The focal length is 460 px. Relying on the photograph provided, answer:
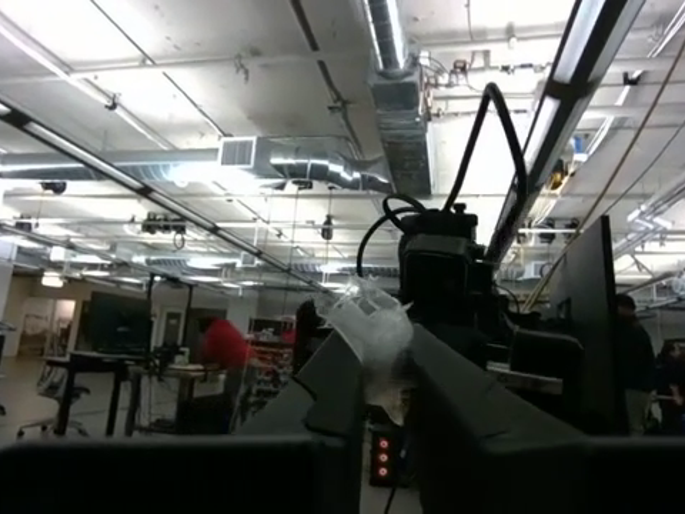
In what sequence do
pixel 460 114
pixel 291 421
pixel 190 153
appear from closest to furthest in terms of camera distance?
pixel 291 421 → pixel 460 114 → pixel 190 153

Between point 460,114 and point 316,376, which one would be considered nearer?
point 316,376

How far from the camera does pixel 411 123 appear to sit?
2864 millimetres

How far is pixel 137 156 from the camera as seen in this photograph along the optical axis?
12.187 feet

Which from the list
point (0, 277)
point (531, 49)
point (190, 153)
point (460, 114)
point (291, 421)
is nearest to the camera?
point (291, 421)

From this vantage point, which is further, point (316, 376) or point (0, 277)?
point (0, 277)

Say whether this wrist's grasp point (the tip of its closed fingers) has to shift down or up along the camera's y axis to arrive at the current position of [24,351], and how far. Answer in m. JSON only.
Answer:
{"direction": "down", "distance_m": 0.944}

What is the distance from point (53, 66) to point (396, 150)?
7.704ft

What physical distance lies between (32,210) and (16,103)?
6.382 ft

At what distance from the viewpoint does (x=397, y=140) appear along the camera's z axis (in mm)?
3040

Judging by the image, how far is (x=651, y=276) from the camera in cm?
464.4

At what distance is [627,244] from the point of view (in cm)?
456.2

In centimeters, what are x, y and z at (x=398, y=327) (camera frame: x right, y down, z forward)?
(1.1, 1.4, 9.3)

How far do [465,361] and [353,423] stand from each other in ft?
0.093

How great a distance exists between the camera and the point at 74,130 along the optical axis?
12.519 feet

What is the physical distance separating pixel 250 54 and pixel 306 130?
81.8 centimetres

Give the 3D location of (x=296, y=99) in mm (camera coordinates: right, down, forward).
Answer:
(-330, -1114, 3276)

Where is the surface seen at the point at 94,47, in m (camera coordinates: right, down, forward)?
(-1.585, -1.336, 2.928)

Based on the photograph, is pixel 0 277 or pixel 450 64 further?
pixel 0 277

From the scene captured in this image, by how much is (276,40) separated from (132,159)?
5.489 feet

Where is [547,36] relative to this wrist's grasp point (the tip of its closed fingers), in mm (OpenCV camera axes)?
(1097, -1212, 2396)

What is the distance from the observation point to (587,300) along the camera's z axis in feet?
3.479

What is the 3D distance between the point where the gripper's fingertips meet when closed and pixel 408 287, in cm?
22.0

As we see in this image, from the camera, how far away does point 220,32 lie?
2.748 m

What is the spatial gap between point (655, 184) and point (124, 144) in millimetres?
4533

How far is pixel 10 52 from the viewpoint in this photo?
298.9 cm

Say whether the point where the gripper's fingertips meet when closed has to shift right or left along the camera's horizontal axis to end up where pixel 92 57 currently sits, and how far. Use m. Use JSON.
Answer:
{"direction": "left", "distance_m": 1.659}
